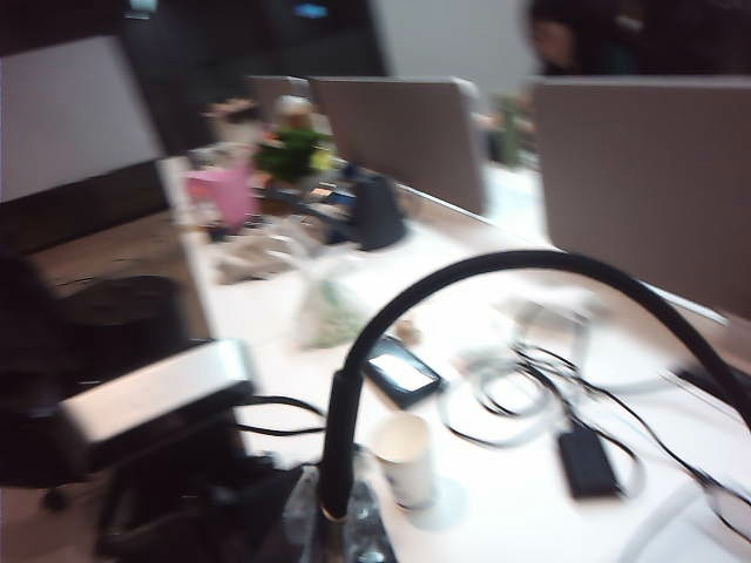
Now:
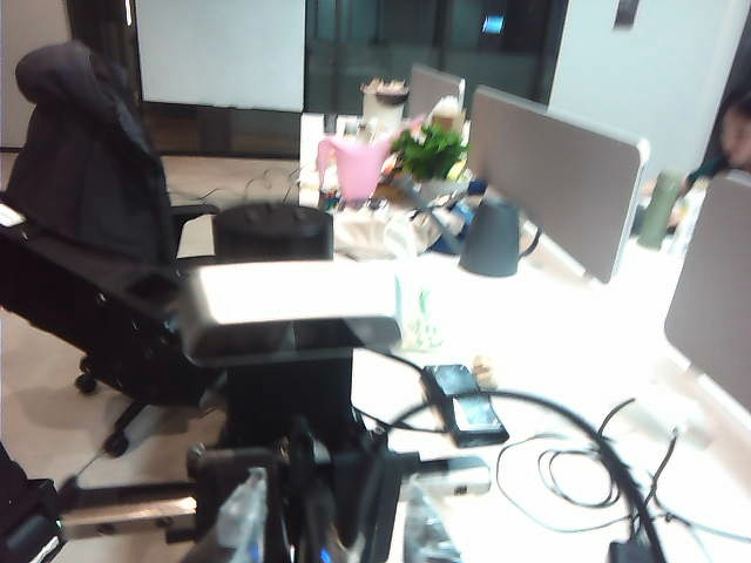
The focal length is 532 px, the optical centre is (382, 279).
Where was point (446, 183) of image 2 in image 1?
[319, 177]
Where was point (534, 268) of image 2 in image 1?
[425, 224]
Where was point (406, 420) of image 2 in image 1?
hidden
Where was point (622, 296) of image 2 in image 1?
[507, 219]
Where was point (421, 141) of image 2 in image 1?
[282, 145]
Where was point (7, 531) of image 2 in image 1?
moved
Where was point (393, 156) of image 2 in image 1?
[261, 169]
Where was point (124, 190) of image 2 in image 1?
[1, 303]
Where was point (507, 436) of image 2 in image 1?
[442, 381]
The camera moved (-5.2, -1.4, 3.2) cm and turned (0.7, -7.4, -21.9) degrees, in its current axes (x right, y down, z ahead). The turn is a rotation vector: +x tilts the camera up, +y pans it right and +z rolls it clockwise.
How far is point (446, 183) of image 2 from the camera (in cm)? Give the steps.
Match in image 1: (319, 177)
Lens distortion: small
With the camera's turn undone = (319, 177) rotated by (-0.7, 7.4, 21.9) degrees = (428, 181)
Shift in x = 428 - 446 = -18 px
Pixels from centre = 428 - 382 = 46 px
Depth = (focal length · move right - pixels from centre · move ahead) / shift = (532 · (-5.2) - 46 · 3.2) / (-18) = (-2766.4 - 147.2) / (-18) = -2913.6 / (-18) = 161.9 cm
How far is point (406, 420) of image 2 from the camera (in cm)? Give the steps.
Match in image 1: hidden, so can't triangulate
Depth ≈ 79.1 cm
